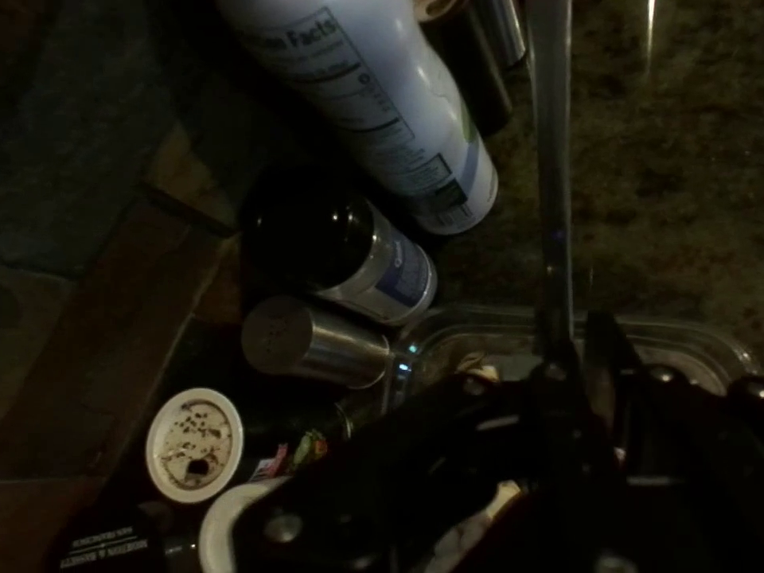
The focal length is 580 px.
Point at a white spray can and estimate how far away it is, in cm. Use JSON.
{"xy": [397, 119], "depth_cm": 20.4}
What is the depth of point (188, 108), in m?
0.183
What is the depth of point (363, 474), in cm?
9.4
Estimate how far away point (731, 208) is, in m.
0.278
